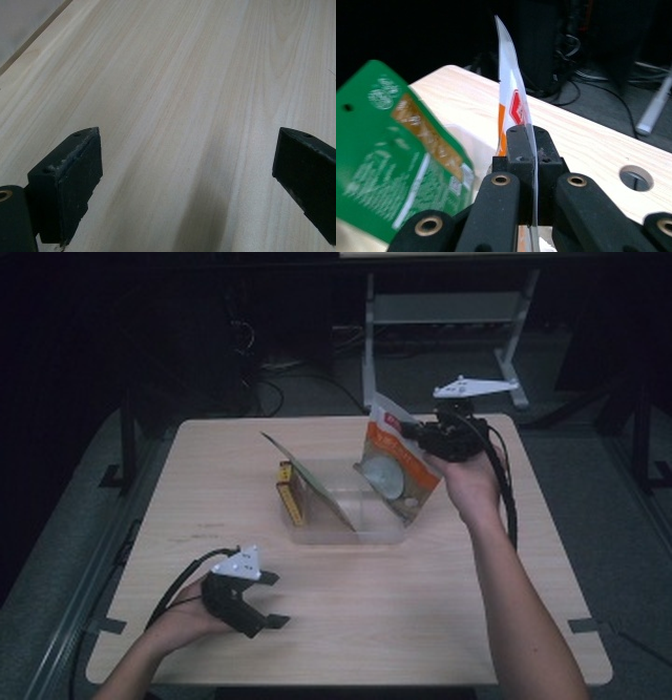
the green pouch at (381, 169) z-depth - 203mm
less depth (the spot at (566, 208) vs the spot at (585, 10)) - the spot at (566, 208)
greater camera distance (the spot at (488, 180), the spot at (603, 123)) - the spot at (603, 123)
greater camera distance (the spot at (495, 63), the spot at (468, 84)) - the spot at (495, 63)
depth at the spot at (634, 202) - 332mm
real distance the spot at (566, 208) to the green pouch at (381, 169) - 191mm
